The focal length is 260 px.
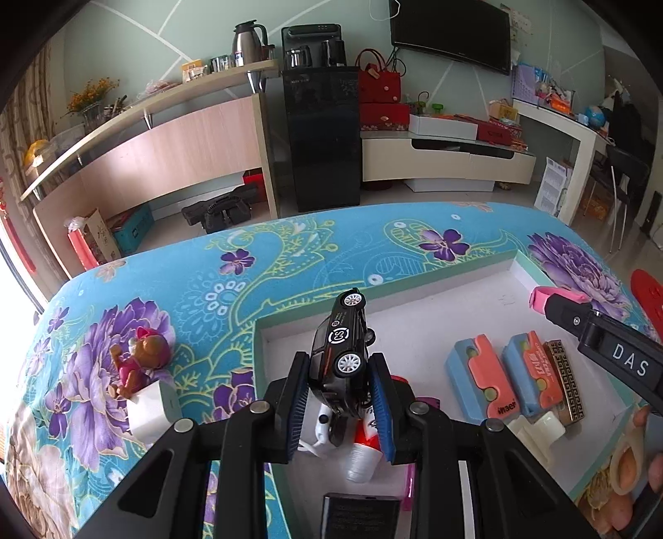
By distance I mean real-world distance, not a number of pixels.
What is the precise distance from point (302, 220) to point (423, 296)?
0.189 metres

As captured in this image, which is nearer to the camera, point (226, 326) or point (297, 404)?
point (297, 404)

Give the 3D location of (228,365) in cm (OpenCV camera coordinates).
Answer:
(-9.2, 6.2, 19.7)

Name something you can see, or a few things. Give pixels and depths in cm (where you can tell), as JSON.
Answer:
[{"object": "white charger", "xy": [151, 409], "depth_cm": 14.0}, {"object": "red-and-white tube", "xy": [365, 452], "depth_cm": 12.9}, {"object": "dark box", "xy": [361, 514]}, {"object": "shallow white tray", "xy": [435, 324], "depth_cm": 21.3}, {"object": "black toy car", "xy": [342, 353], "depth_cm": 10.9}]

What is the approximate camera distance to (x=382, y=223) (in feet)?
1.038

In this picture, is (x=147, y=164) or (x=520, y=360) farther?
(x=147, y=164)

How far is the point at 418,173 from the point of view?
1.210 metres

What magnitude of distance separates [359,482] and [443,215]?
33.3cm

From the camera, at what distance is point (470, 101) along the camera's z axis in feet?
3.979

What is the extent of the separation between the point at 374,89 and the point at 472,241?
4.050 ft

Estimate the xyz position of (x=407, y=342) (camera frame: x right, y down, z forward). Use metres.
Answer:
(0.059, 0.041, 0.202)

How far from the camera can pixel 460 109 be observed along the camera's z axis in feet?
4.099

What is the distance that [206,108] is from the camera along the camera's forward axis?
0.867 meters

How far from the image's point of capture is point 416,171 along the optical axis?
1.196m

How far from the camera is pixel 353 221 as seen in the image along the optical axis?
0.322 meters

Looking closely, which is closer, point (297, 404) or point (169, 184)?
point (297, 404)

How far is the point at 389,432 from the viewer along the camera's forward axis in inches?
2.85

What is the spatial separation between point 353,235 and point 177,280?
224mm
